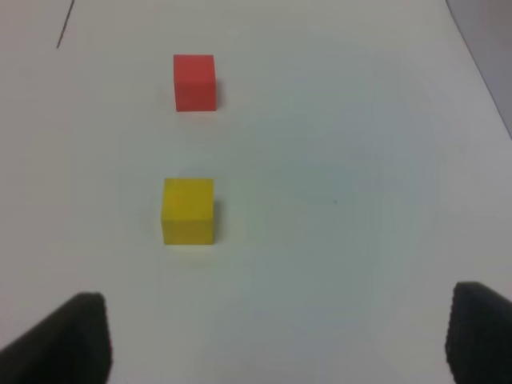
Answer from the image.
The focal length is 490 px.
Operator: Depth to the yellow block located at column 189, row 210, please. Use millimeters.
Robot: 383 millimeters.
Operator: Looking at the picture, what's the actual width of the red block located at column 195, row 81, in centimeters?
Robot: 4.1 centimeters.
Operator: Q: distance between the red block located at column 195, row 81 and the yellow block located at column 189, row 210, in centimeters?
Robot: 15.4 centimeters.
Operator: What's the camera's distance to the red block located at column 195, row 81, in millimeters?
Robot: 476 millimeters.
